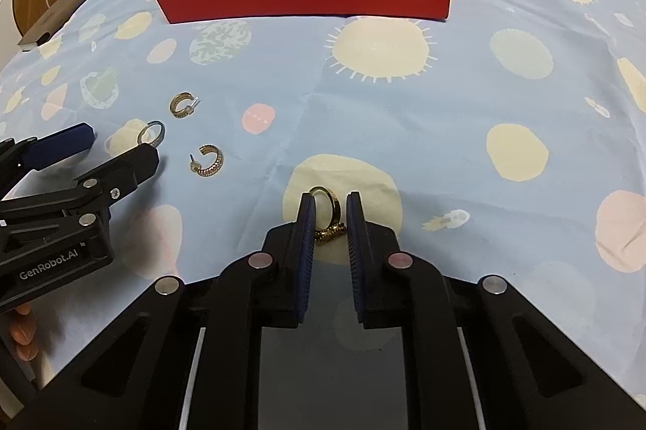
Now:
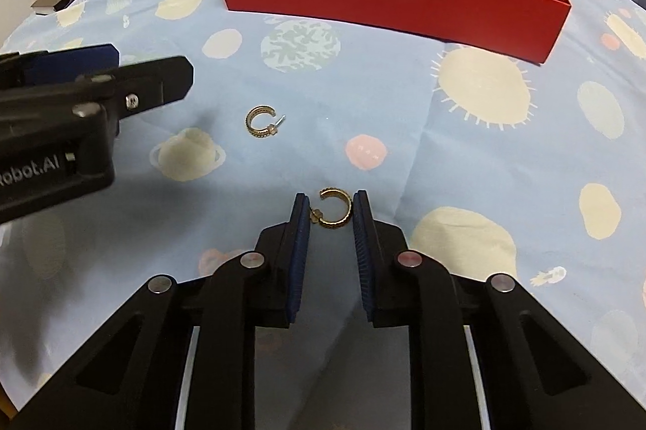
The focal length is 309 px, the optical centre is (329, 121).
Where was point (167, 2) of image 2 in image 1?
[125, 25]
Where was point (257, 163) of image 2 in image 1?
[176, 137]
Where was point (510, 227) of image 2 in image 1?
[395, 171]
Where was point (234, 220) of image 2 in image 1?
[156, 183]
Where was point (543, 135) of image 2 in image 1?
[441, 83]
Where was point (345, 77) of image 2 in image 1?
[250, 61]
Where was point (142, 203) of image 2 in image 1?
hidden
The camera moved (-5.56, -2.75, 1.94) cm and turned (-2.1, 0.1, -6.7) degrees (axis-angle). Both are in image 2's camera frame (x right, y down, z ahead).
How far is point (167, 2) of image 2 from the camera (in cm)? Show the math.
Match in image 1: (125, 25)
Lens distortion: too large to triangulate
Depth ≈ 24.2 cm
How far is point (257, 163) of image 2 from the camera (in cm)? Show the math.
Match in image 1: (176, 137)
Lens distortion: too large to triangulate
Depth ≈ 14.5 cm
